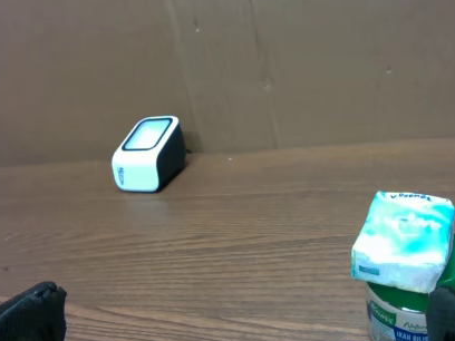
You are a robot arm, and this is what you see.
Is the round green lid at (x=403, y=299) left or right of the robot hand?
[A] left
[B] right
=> B
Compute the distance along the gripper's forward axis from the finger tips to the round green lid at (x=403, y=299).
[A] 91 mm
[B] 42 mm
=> A
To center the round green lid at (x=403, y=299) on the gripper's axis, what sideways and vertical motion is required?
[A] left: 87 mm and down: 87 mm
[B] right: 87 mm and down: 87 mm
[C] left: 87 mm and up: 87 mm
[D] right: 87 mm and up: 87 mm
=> B
